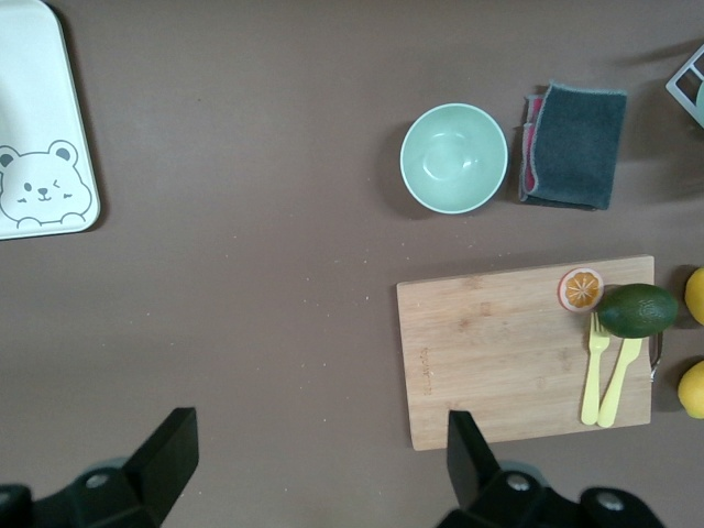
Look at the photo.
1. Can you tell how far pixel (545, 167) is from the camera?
approx. 50.2cm
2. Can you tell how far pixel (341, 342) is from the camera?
approx. 57.0cm
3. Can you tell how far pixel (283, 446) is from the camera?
approx. 59.9cm
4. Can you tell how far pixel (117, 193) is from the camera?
approx. 53.2cm
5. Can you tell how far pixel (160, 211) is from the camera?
approx. 53.7cm
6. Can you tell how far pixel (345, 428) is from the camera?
approx. 59.4cm
